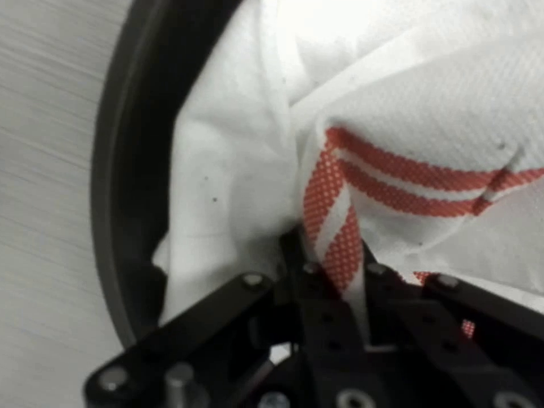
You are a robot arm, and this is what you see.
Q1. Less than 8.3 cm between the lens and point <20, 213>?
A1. No.

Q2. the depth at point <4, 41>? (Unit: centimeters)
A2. About 15.9 cm.

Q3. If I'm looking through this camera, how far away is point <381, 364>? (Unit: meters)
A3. About 0.093 m.

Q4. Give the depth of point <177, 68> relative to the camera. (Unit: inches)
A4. About 6.1 in.

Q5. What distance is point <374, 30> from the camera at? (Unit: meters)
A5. About 0.146 m.

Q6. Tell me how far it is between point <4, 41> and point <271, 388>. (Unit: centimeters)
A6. About 16.5 cm.

